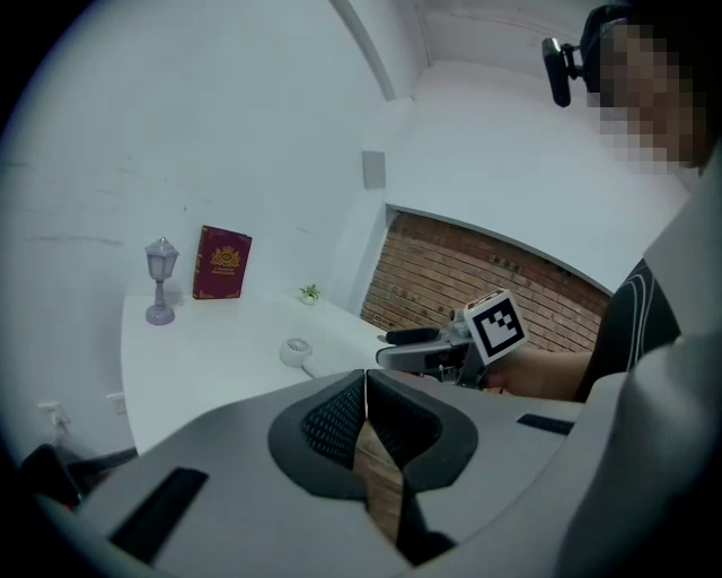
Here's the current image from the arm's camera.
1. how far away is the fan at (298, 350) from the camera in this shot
Maybe 34.5 cm.
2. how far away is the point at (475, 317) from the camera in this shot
Maybe 17.2 cm.
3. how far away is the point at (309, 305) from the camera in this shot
Maybe 72.7 cm.
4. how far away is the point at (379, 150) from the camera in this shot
Maybe 78.3 cm.
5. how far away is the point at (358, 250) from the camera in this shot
Maybe 100.3 cm.
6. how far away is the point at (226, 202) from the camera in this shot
Maybe 40.9 cm.
